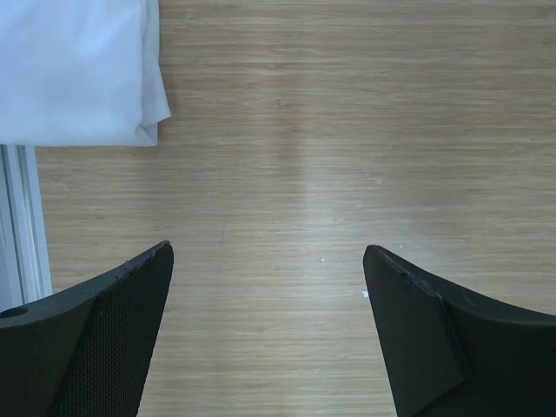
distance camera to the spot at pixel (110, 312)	9 centimetres
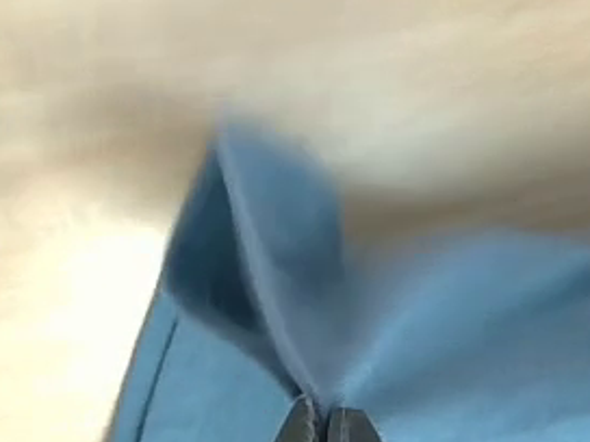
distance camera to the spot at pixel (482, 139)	35 centimetres
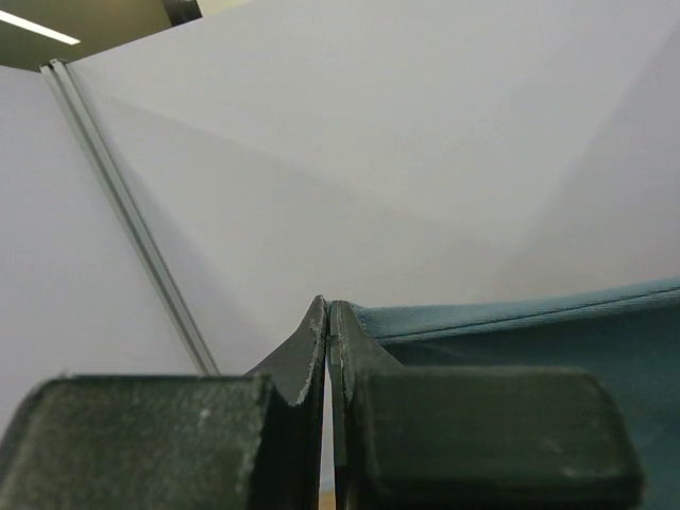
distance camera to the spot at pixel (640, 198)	78 centimetres
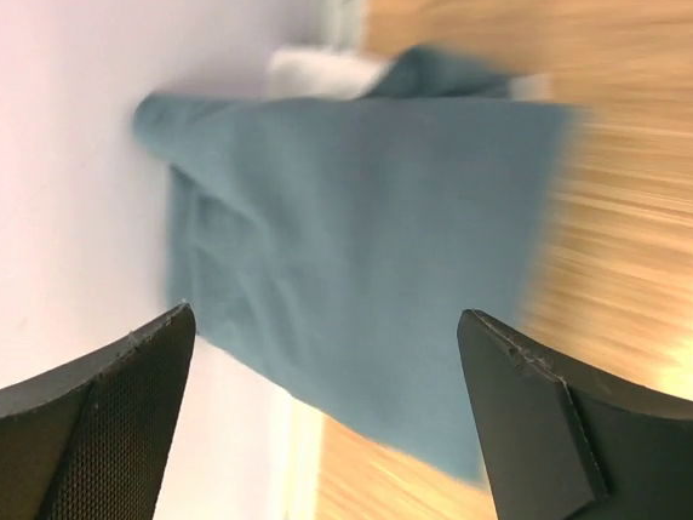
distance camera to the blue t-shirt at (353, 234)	24 centimetres
